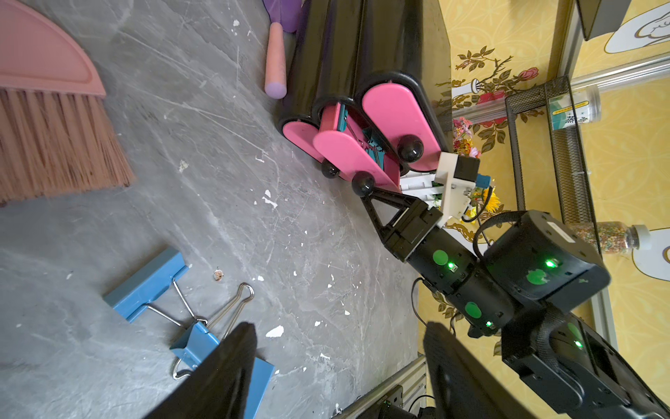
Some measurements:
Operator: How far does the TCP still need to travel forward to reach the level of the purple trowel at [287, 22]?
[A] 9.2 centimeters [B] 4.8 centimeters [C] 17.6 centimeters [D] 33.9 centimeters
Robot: [D] 33.9 centimeters
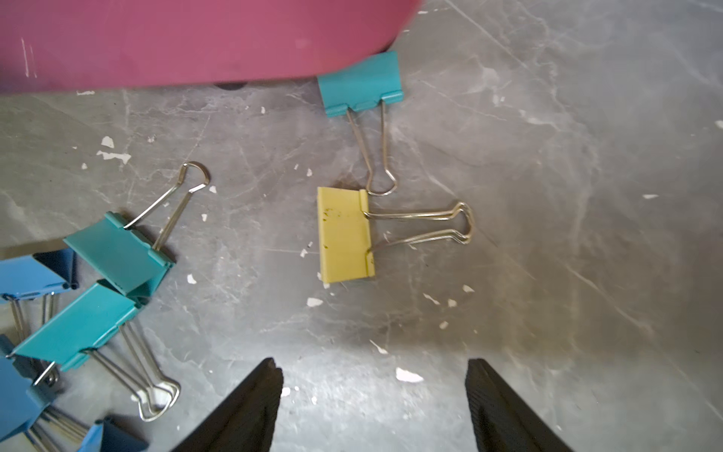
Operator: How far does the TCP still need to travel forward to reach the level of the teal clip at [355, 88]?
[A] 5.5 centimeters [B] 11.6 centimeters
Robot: [B] 11.6 centimeters
